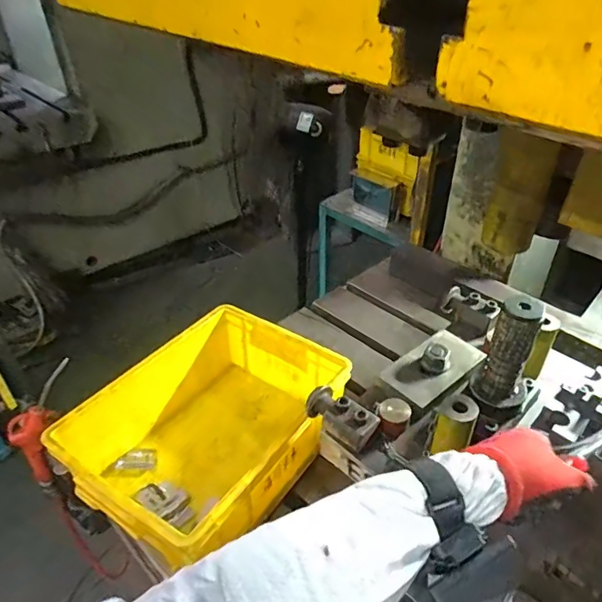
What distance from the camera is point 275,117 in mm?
1895

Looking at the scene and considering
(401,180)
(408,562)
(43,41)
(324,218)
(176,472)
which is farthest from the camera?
(43,41)

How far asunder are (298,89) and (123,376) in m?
1.467

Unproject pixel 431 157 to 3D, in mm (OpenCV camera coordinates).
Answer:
(342, -371, 1250)

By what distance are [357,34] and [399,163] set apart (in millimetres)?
1362

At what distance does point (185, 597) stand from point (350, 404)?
36.8 cm

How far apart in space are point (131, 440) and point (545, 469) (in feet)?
1.965

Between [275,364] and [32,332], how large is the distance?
2129 mm

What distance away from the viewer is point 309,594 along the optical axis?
265 mm

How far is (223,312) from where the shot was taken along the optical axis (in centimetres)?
83.5

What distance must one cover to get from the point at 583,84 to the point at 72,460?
2.127 feet

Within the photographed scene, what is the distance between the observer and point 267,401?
0.822 m

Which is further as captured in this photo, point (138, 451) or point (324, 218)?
point (324, 218)

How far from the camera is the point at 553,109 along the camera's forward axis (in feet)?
0.534

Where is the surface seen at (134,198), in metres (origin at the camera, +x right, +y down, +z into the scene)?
(-0.892, -0.547, 2.723)

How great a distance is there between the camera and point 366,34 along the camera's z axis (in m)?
0.205

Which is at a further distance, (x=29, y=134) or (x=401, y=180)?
(x=29, y=134)

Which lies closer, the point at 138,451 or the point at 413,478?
the point at 413,478

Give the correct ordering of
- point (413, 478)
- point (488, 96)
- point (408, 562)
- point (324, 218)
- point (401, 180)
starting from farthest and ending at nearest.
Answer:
point (324, 218) → point (401, 180) → point (413, 478) → point (408, 562) → point (488, 96)

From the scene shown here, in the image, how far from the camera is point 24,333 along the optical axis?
2430 millimetres

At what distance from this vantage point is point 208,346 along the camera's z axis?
2.691 feet

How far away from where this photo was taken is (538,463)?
14.00 inches

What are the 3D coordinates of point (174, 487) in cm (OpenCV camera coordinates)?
(-17.6, 26.2, 69.0)
